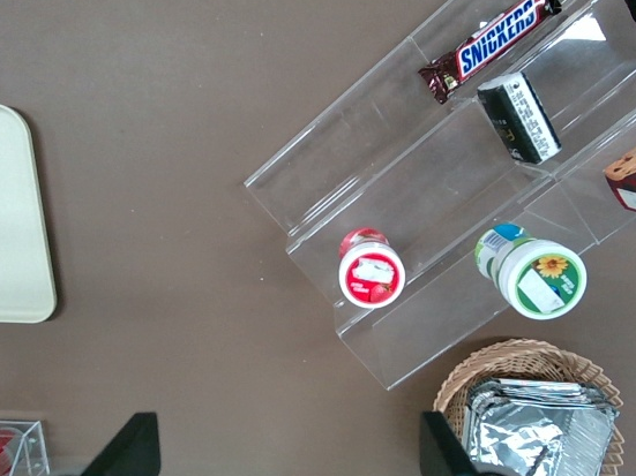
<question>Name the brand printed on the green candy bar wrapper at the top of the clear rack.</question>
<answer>The candy bar wrapper at the top is dark brown rather than green, and it reads Snickers.</answer>
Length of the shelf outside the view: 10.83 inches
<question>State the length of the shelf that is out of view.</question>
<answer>The shelf outside the view is 10.83 inches long.</answer>
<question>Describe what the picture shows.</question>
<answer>A clear tiered rack holding a candy bar, small boxes and round-lidded containers sits on a brown-grey surface, with a wicker basket holding a foil package below it and a pale board at the left.</answer>
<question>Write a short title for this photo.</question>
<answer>Snacks and tubs on a clear tiered rack</answer>
<question>gap between jaw tips and the point at pixel (x=371, y=273) (inches)?</question>
<answer>about 8.8 inches</answer>
